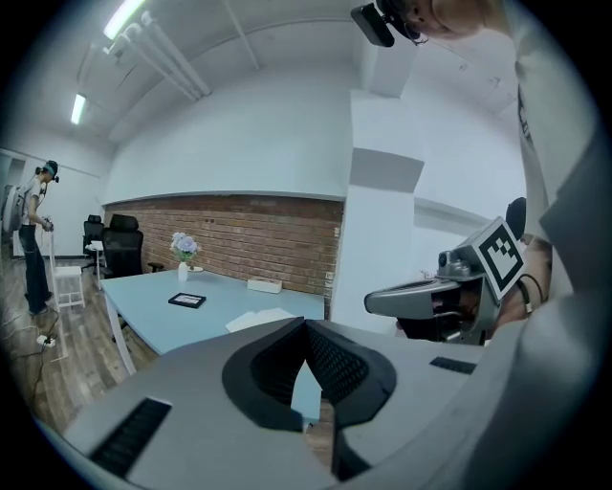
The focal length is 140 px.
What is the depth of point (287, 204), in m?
1.01
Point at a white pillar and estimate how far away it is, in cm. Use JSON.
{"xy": [374, 250], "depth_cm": 74.3}
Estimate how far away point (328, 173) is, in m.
0.83
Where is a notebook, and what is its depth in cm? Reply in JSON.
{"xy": [260, 319], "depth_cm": 54.5}
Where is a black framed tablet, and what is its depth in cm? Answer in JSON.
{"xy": [186, 299], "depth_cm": 54.8}
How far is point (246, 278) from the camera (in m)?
1.05
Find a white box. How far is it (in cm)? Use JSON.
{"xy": [264, 284], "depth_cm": 88.5}
